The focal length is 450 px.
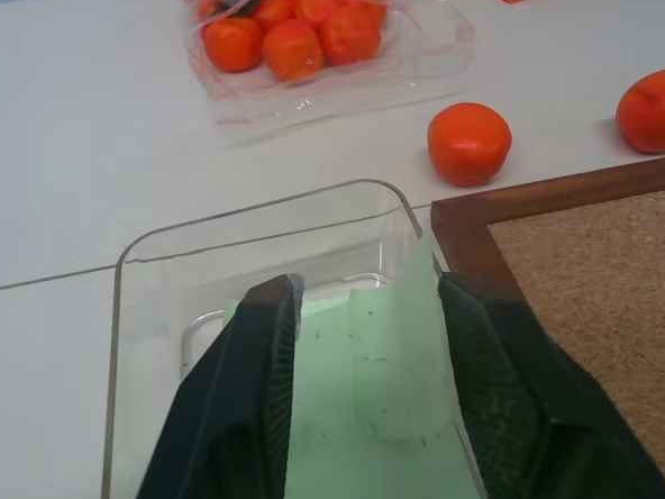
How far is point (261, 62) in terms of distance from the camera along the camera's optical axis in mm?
314

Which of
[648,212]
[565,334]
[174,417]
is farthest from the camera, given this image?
[648,212]

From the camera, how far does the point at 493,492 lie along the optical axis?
2.84 inches

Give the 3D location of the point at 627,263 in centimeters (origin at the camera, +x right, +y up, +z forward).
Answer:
(12.0, -0.6, 17.8)

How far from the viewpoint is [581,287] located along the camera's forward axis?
6.83 inches

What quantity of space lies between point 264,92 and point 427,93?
0.108 m

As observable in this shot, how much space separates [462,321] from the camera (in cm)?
8.5

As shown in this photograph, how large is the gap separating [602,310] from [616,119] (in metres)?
0.136

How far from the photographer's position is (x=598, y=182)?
0.206 metres

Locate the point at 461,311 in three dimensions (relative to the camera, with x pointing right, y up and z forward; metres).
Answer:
(0.025, -0.012, 0.086)

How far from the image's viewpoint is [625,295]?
16.9 centimetres

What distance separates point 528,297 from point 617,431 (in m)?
0.119

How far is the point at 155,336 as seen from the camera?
0.629ft

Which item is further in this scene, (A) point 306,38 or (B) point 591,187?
(A) point 306,38

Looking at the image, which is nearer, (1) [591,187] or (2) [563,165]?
(1) [591,187]

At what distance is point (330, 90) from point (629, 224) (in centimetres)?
19.0

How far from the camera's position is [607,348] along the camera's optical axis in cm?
15.7
